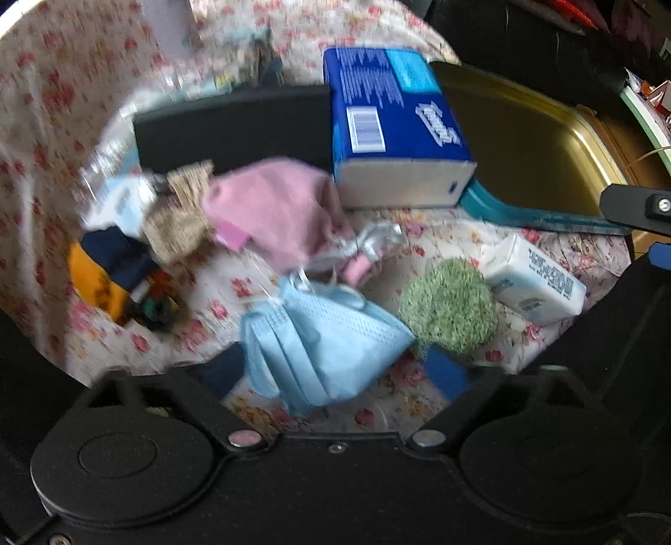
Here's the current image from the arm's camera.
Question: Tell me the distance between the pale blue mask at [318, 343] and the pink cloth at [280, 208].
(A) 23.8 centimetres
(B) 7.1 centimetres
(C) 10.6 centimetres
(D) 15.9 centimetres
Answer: B

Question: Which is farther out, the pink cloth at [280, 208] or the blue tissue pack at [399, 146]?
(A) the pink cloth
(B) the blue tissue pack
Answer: B

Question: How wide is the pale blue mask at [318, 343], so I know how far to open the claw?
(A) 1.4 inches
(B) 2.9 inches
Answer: B

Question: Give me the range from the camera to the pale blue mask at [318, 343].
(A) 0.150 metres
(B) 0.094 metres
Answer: A

